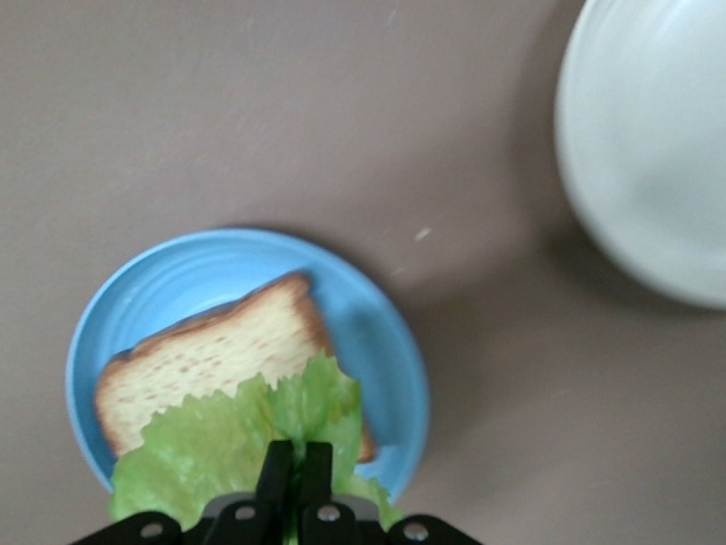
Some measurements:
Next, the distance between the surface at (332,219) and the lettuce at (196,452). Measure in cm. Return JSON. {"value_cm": 15.8}
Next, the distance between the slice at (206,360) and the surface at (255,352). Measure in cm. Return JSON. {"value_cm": 2.7}
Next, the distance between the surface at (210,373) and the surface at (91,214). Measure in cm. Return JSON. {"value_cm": 11.3}
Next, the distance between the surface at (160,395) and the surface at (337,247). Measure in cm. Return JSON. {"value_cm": 12.6}
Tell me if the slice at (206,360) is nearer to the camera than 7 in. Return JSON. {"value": false}
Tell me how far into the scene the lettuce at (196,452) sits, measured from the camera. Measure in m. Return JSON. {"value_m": 0.157}
